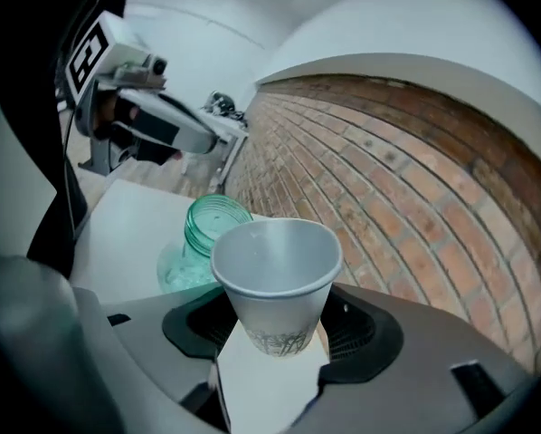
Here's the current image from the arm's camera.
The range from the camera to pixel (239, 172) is 1264 millimetres.
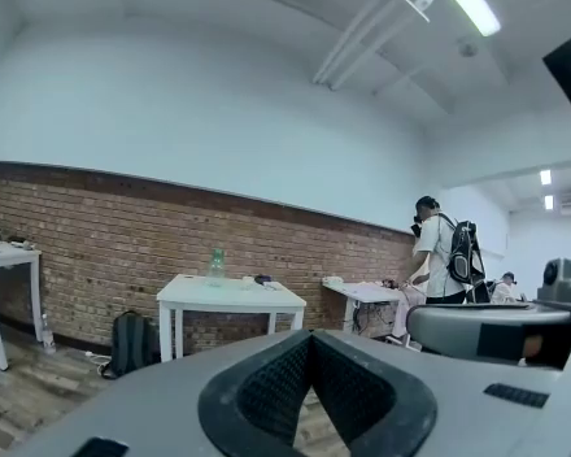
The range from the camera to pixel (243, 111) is 1448 millimetres.
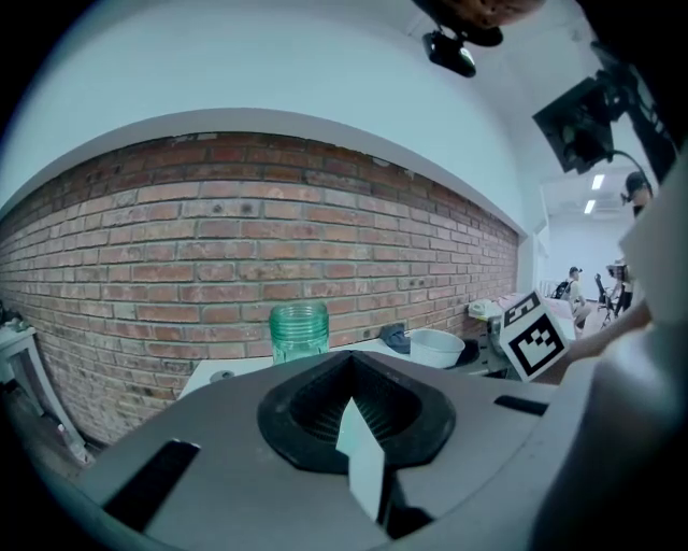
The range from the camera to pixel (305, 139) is 419 millimetres.
